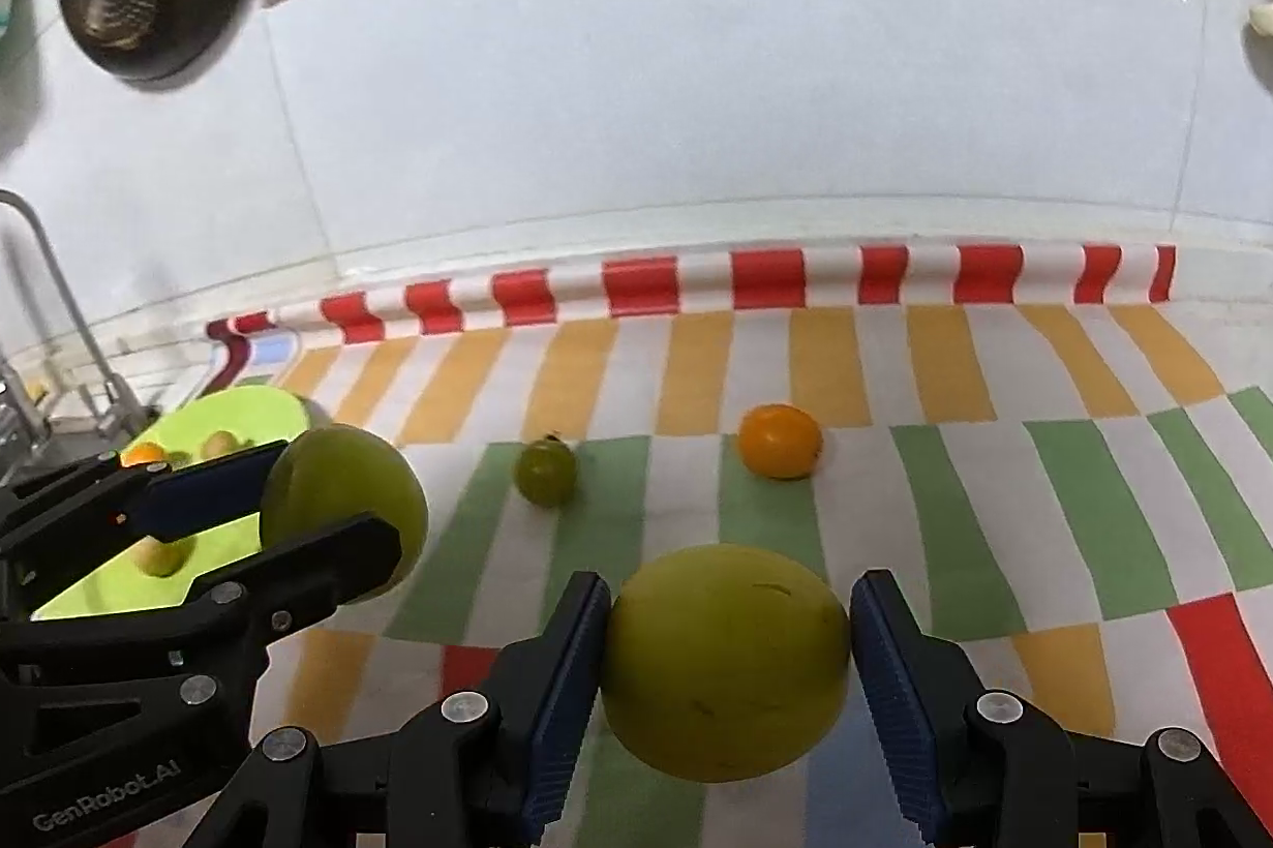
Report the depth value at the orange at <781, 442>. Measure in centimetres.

Approximately 26 centimetres.

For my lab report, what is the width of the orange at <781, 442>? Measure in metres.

Just about 0.04 metres.

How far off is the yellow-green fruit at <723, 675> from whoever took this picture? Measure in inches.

Roughly 4 inches.

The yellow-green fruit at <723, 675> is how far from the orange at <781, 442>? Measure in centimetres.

Approximately 17 centimetres.

